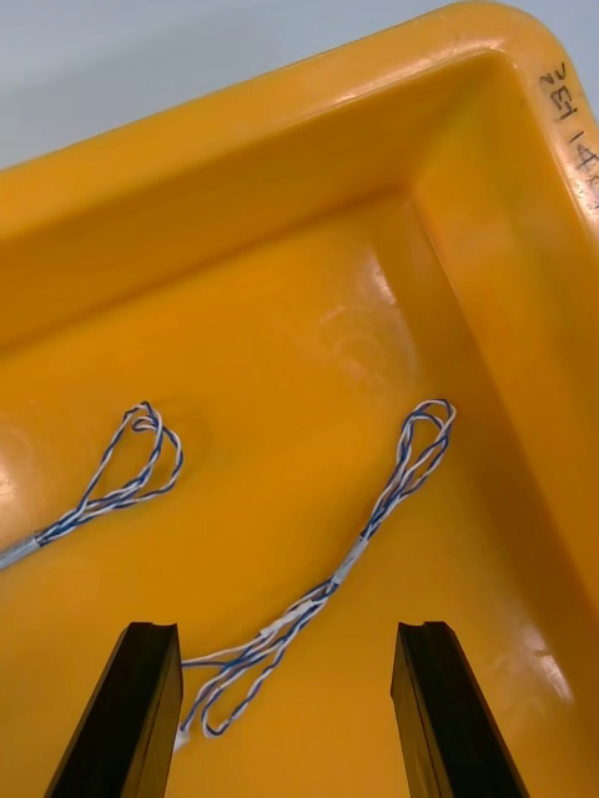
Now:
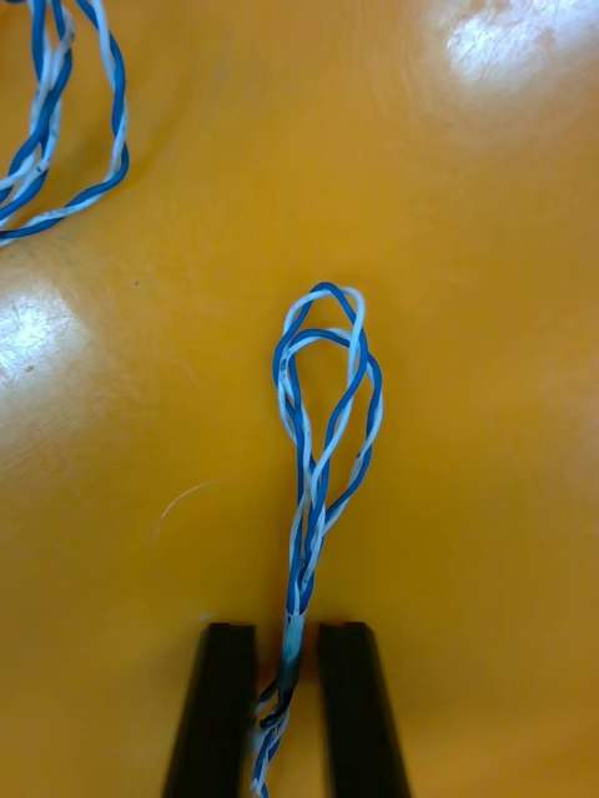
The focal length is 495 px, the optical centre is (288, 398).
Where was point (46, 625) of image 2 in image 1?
[74, 726]
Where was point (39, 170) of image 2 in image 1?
[138, 488]
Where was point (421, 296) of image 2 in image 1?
[296, 547]
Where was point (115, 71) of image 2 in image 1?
[178, 459]
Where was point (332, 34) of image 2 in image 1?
[263, 440]
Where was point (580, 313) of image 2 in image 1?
[369, 559]
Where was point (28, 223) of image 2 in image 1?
[122, 504]
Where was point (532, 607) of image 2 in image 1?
[355, 722]
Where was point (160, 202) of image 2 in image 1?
[183, 499]
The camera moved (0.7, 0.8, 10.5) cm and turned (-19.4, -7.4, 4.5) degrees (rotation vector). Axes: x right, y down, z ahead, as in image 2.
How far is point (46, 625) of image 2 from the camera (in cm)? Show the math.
Match in image 1: (74, 726)
Lens distortion: too large to triangulate
Depth by eye ≈ 10.0 cm
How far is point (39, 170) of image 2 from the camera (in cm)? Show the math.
Match in image 1: (138, 488)
Lens distortion: small
Without the rotation = (138, 488) rotated by (19.4, 7.4, -4.5) degrees = (207, 327)
Disparity in x = 207 − 39 = 168 px
Pixels from centre = 207 − 288 = -81 px
Depth = (focal length × move right − pixels from centre × move ahead) ÷ disparity = (495 × 0.7 − (-81) × 10.5) ÷ 168 = (346.5 − (-850.5)) ÷ 168 = 1197 ÷ 168 = 7.1 cm
